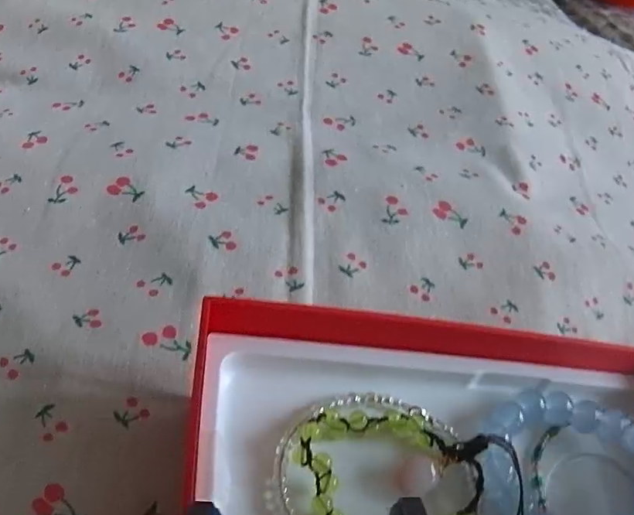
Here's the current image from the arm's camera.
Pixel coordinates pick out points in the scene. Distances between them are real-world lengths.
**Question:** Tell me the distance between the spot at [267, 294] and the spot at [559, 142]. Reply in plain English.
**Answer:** The segment joining the spot at [267, 294] and the spot at [559, 142] has a length of 9.8 inches.

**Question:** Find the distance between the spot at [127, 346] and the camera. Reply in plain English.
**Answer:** The spot at [127, 346] has a depth from the camera of 8.0 inches.

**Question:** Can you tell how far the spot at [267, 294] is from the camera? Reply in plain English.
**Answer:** Seen from the camera, the spot at [267, 294] lies at a depth of 9.1 inches.

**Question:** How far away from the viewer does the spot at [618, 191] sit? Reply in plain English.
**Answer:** The depth at the spot at [618, 191] is 14.1 inches.

